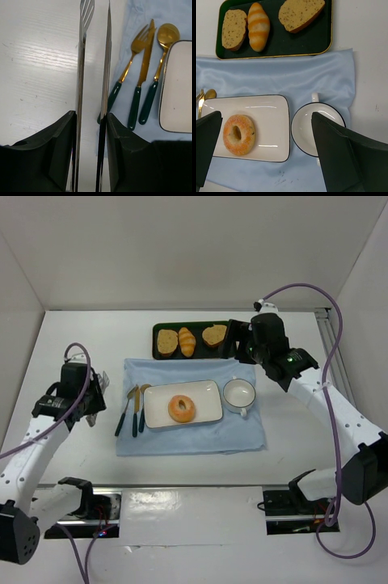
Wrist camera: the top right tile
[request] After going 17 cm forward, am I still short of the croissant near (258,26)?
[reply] yes
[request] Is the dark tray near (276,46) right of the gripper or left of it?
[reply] It's right for the dark tray near (276,46).
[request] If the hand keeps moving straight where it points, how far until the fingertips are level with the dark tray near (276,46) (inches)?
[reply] 10.8 in forward.
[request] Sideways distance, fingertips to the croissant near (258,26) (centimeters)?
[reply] I'd say 3.0 cm left.
